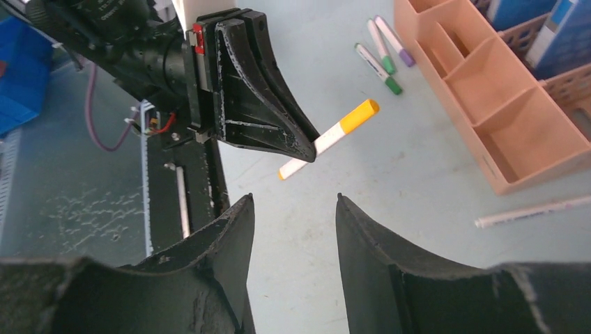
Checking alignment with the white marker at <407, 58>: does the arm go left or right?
Right.

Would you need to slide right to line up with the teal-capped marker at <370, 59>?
Yes.

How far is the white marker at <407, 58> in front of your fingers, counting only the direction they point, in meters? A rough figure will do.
About 0.35m.

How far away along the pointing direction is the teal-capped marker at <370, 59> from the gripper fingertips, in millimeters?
About 364mm.

